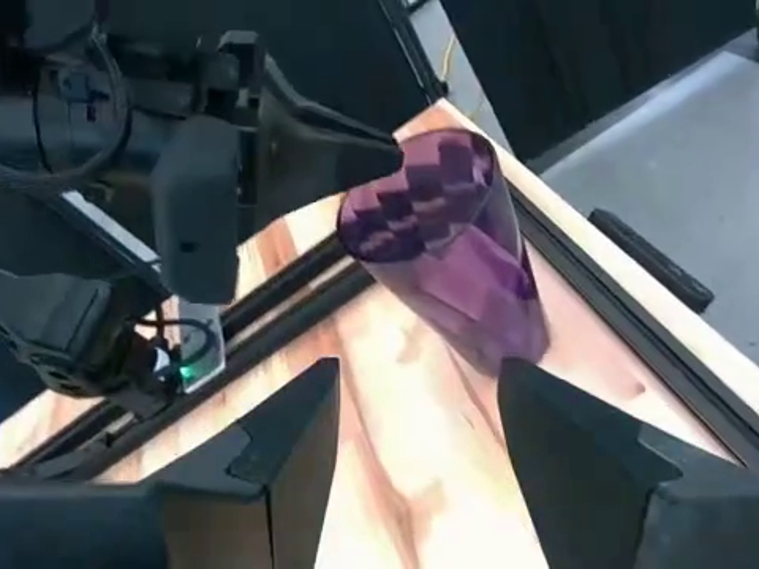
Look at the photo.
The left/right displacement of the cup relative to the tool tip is 30 millimeters right.
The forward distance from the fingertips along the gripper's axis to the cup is 139 millimeters.
